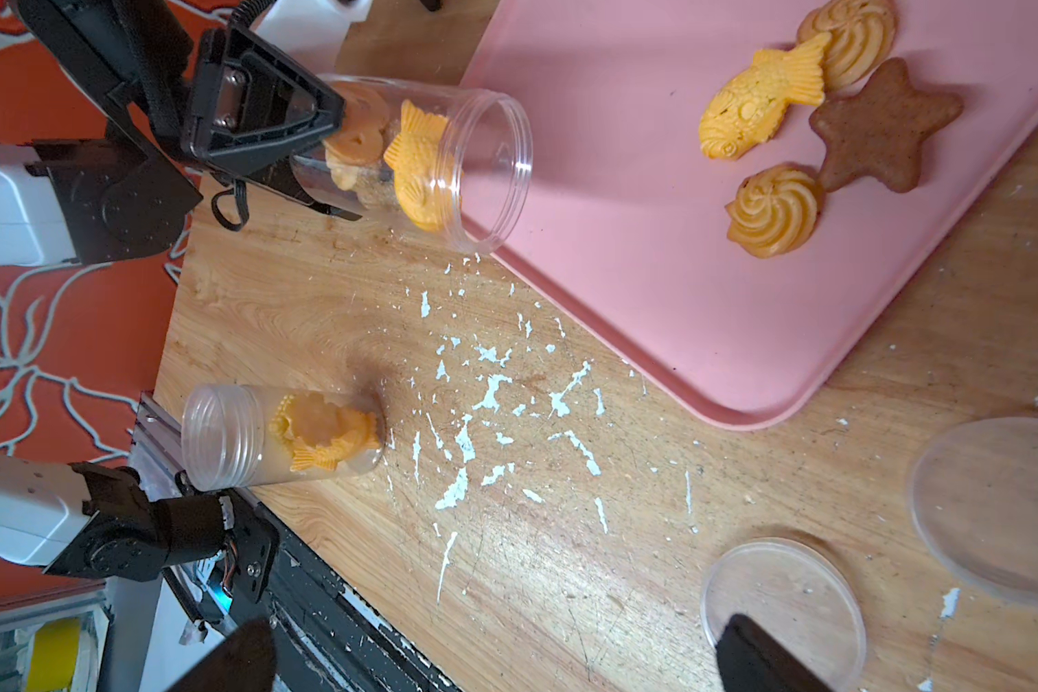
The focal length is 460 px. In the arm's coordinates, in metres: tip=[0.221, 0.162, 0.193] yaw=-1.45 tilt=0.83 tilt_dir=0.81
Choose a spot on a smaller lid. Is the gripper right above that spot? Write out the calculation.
Smaller lid: pixel (782, 606)
Where the gripper would land: (695, 526)
Offset right in the image ≈ 0.038 m
Offset up in the image ≈ -0.031 m
Image right, in the arm's axes = (cos(yaw), sin(yaw)) = (cos(-1.45), sin(-1.45)) = (0.121, -0.993)
Image up, in the arm's axes = (-sin(yaw), cos(yaw)) = (0.993, 0.121)
Move = offset right × image right + offset up × image up = 0.038 × (0.121, -0.993) + (-0.031) × (0.993, 0.121) = (-0.026, -0.041) m
New position = tip + move = (0.221, 0.162) + (-0.026, -0.041) = (0.195, 0.121) m
Distance to move = √((-0.026)² + (-0.041)²) = 0.049 m
Lined up (within 0.02 m)? 0.049 ≥ 0.02, so no
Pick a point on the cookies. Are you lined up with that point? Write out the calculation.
Cookies: pixel (419, 167)
Where the gripper would land: (695, 526)
Offset right in the image ≈ -0.100 m
Offset up in the image ≈ 0.166 m
Image right, in the arm's axes = (cos(yaw), sin(yaw)) = (cos(-1.45), sin(-1.45)) = (0.121, -0.993)
Image up, in the arm's axes = (-sin(yaw), cos(yaw)) = (0.993, 0.121)
Move = offset right × image right + offset up × image up = -0.100 × (0.121, -0.993) + 0.166 × (0.993, 0.121) = (0.153, 0.119) m
New position = tip + move = (0.221, 0.162) + (0.153, 0.119) = (0.374, 0.281) m
Distance to move = √(0.153² + 0.119²) = 0.194 m
Lined up (within 0.02 m)? 0.194 ≥ 0.02, so no
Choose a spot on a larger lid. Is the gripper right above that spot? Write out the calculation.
Larger lid: pixel (1036, 509)
Where the gripper would land: (695, 526)
Offset right in the image ≈ 0.121 m
Offset up in the image ≈ 0.018 m
Image right, in the arm's axes = (cos(yaw), sin(yaw)) = (cos(-1.45), sin(-1.45)) = (0.121, -0.993)
Image up, in the arm's axes = (-sin(yaw), cos(yaw)) = (0.993, 0.121)
Move = offset right × image right + offset up × image up = 0.121 × (0.121, -0.993) + 0.018 × (0.993, 0.121) = (0.033, -0.118) m
New position = tip + move = (0.221, 0.162) + (0.033, -0.118) = (0.254, 0.044) m
Distance to move = √(0.033² + (-0.118)²) = 0.123 m
Lined up (within 0.02 m)? 0.123 ≥ 0.02, so no
